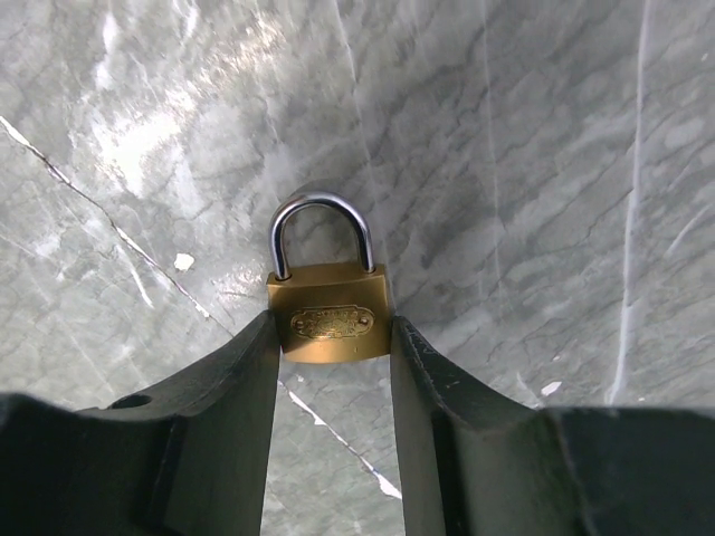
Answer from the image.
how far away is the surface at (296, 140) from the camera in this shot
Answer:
4.8 inches.
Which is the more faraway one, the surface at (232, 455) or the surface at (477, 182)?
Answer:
The surface at (477, 182).
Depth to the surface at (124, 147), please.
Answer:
4.8 inches.
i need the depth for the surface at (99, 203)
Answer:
5.1 inches.
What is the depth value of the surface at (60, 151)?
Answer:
4.8 inches.
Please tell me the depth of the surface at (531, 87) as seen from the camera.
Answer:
4.5 inches.
